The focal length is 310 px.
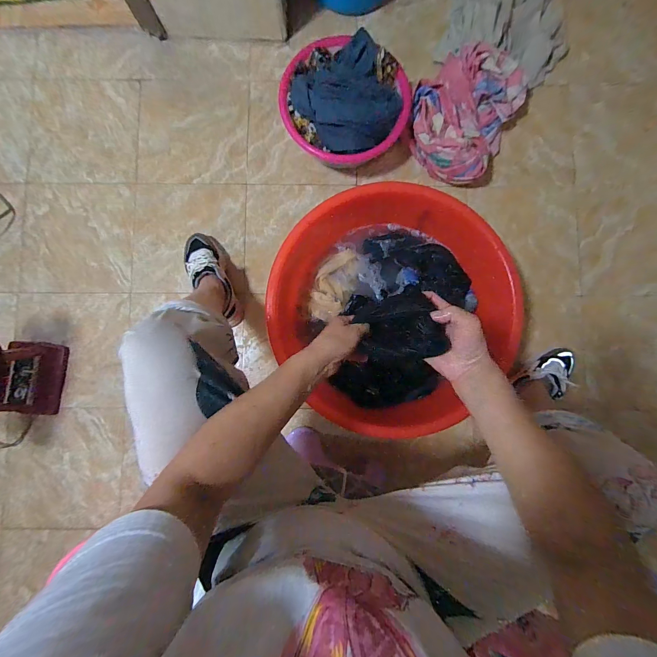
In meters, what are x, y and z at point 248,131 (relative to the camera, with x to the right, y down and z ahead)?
(-0.217, -0.535, 0.840)

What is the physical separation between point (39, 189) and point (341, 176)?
786 millimetres

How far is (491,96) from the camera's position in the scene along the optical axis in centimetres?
77.4

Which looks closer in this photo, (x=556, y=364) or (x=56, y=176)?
(x=556, y=364)

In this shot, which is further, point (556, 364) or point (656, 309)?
point (656, 309)

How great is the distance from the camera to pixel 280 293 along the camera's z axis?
65.4cm

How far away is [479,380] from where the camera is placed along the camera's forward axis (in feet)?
1.233

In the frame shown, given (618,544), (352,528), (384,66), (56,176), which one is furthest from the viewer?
(56,176)

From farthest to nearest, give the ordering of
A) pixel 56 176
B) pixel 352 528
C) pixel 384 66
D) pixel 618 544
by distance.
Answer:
pixel 56 176
pixel 384 66
pixel 352 528
pixel 618 544

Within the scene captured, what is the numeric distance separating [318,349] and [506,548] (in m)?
0.325

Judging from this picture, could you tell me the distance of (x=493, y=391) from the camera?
0.362 m

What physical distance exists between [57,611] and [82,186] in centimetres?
95.5

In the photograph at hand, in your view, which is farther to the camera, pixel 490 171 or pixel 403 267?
pixel 490 171

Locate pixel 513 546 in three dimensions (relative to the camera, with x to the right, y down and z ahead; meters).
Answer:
(0.215, 0.254, 0.361)

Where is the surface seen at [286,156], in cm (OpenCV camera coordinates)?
(-11.5, -46.8, 84.1)

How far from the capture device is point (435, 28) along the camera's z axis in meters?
0.830

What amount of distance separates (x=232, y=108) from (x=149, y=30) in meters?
0.299

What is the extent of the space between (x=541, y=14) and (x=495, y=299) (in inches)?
34.03

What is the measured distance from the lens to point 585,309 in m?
0.823

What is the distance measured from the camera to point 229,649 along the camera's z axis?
0.677ft

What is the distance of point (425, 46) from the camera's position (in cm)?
83.3

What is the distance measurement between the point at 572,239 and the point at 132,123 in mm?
1206

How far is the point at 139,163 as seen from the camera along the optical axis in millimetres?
823
